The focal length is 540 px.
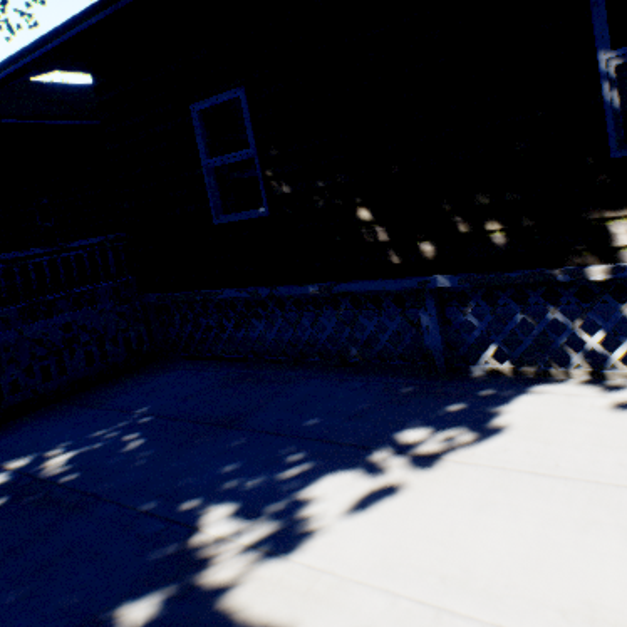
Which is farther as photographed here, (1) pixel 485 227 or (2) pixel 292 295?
(2) pixel 292 295

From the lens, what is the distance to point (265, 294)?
22.7 ft

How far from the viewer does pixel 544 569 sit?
2.83 metres

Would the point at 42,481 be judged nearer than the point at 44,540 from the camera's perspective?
No

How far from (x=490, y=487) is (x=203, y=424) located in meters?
3.20

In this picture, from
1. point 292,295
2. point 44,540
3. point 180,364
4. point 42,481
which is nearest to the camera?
point 44,540

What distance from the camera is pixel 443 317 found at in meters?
5.60

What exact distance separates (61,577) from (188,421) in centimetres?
226

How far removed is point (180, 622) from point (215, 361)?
5.16 m

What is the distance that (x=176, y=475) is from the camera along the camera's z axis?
491cm

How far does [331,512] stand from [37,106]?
436 inches

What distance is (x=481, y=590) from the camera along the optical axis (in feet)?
9.23

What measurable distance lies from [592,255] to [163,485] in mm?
4056

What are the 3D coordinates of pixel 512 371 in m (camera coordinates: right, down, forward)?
(1.99, 0.56, 5.24)

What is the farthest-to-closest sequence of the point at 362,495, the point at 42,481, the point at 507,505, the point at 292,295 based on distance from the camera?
the point at 292,295 → the point at 42,481 → the point at 362,495 → the point at 507,505

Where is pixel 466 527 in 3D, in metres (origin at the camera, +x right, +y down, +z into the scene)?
(0.93, 1.24, 3.29)

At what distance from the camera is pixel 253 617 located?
309 cm

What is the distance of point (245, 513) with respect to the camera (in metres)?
4.06

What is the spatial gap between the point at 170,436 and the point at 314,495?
222cm

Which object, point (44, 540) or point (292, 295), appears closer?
point (44, 540)

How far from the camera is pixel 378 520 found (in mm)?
3586

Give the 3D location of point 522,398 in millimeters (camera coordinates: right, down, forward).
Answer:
(1879, 740, 4722)

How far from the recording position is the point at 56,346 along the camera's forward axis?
7.90m
